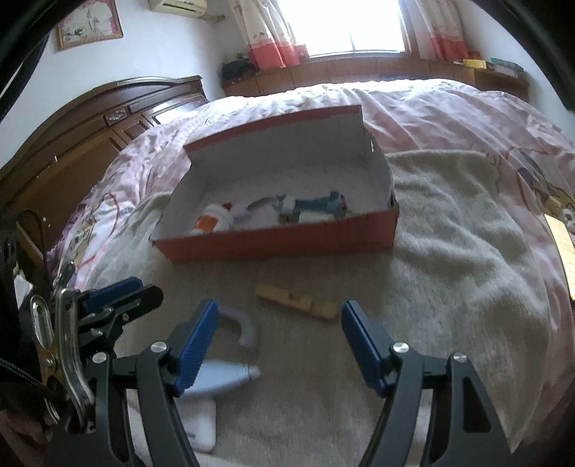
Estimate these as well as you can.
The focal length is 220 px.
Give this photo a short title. Open box on a bedroom blanket
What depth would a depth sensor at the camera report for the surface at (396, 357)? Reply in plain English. The camera sees the surface at (396, 357) at a depth of 6.4 centimeters.
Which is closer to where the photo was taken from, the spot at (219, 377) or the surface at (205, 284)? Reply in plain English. In the comparison between the spot at (219, 377) and the surface at (205, 284), the closer to the camera is the spot at (219, 377).
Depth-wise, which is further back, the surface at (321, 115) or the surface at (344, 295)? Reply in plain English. Comparing the surface at (321, 115) with the surface at (344, 295), the object at greater depth is the surface at (321, 115).
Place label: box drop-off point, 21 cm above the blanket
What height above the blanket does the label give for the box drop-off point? The label gives a height of 21 cm above the blanket.
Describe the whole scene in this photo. An open box with some small items in it sits on a grey blanket spread over a bed, with several more small objects lying in front of it. Dark gripper fingers reach in from the bottom of the view. Behind the bed are a wooden headboard, a bright window and red and white curtains.
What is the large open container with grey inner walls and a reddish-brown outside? It is an open box with a few small items inside it.
